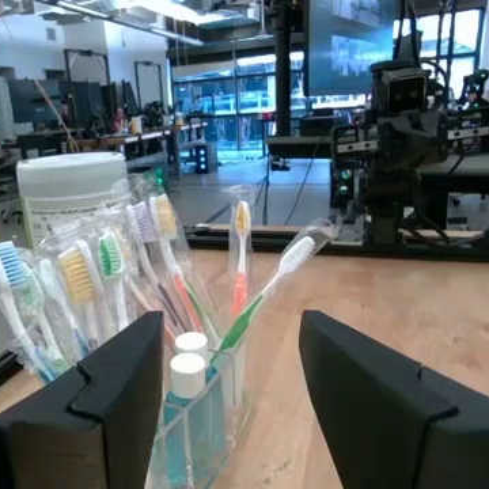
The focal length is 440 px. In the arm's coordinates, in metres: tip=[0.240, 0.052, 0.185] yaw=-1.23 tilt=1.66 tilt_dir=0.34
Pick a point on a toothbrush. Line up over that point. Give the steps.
Toothbrush: pixel (160, 204)
Going straight down, the gripper lands: below the image
Error right in the image ~ -0.035 m
Error up in the image ~ 0.242 m
Image right, in the arm's axes = (cos(yaw), sin(yaw)) = (cos(-1.23), sin(-1.23)) = (0.334, -0.942)
Image up, in the arm's axes = (-sin(yaw), cos(yaw)) = (0.942, 0.334)
Move = error right * image right + error up * image up = -0.035 * (0.334, -0.942) + 0.242 * (0.942, 0.334) = (0.216, 0.114) m
Goal = tip + move = (0.240, 0.052) + (0.216, 0.114) = (0.456, 0.166) m
Length of the move = sqrt(0.216**2 + 0.114**2) = 0.244 m
Lined up already (within 0.02 m)? 0.244 >= 0.02, so no
